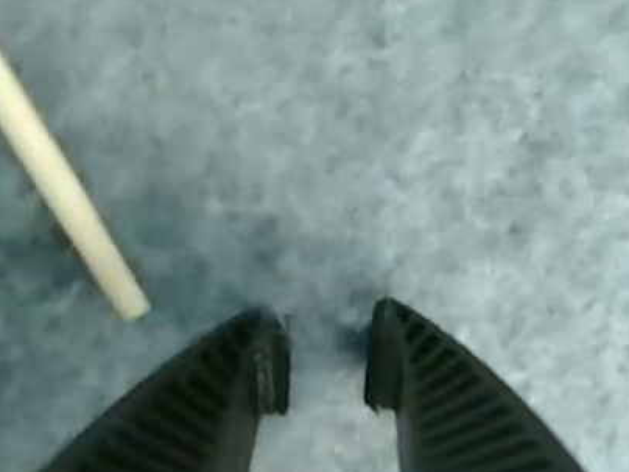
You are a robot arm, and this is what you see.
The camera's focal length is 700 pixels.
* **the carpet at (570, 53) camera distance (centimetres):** 11
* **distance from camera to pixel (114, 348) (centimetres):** 12
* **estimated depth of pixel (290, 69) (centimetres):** 11
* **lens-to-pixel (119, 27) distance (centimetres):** 11
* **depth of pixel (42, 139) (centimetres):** 11
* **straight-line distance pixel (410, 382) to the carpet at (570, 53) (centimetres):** 6
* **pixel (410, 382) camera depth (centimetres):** 10
